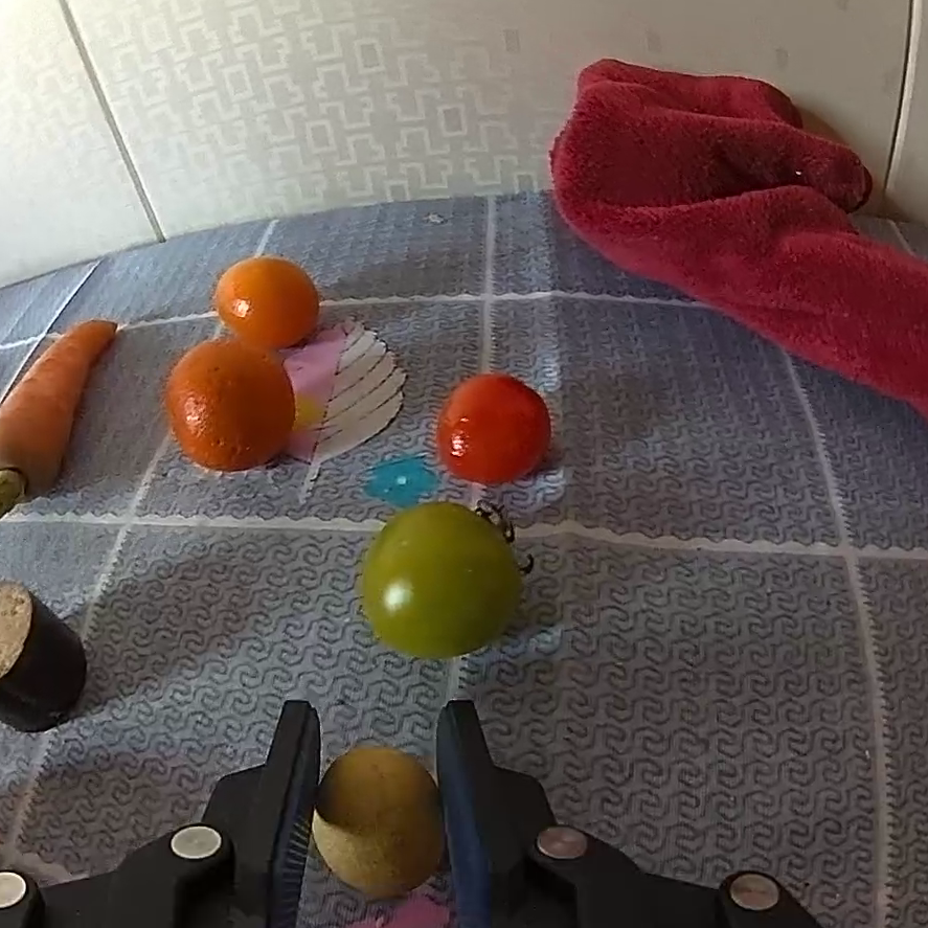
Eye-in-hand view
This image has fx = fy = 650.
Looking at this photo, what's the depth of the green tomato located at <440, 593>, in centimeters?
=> Approximately 12.8 centimeters.
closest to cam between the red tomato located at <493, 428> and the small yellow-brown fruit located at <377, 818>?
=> The small yellow-brown fruit is nearer.
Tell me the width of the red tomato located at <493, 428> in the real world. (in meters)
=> roughly 0.030 meters
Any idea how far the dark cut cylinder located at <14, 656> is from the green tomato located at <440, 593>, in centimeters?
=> Approximately 10.2 centimeters.
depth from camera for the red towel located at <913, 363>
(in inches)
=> That's 5.3 inches.
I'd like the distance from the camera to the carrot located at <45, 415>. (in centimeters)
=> The carrot located at <45, 415> sits about 19.9 centimeters away.
